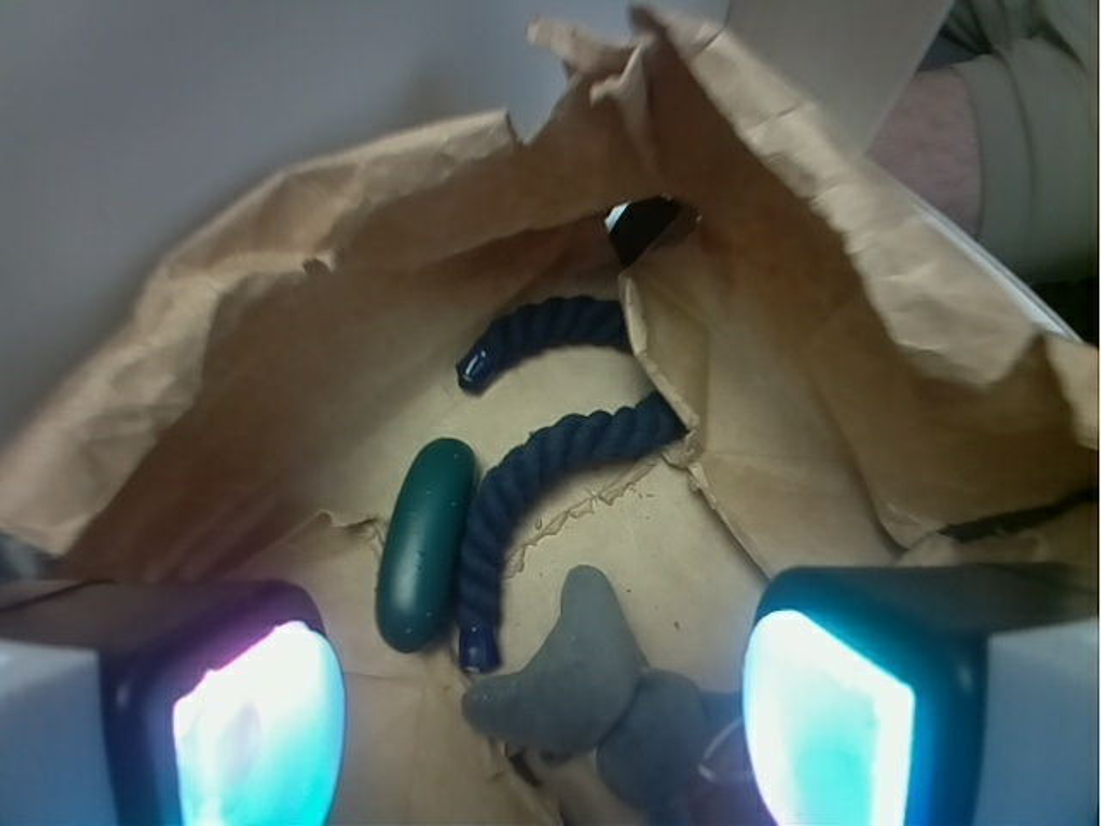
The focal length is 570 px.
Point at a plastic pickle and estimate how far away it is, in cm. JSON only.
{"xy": [425, 544], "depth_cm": 18.1}
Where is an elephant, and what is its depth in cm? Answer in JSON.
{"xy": [594, 687], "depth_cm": 15.6}
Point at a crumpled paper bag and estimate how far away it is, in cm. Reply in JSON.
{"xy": [809, 360], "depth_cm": 18.8}
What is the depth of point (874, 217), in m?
0.110
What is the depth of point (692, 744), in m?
0.149
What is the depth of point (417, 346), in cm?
21.5
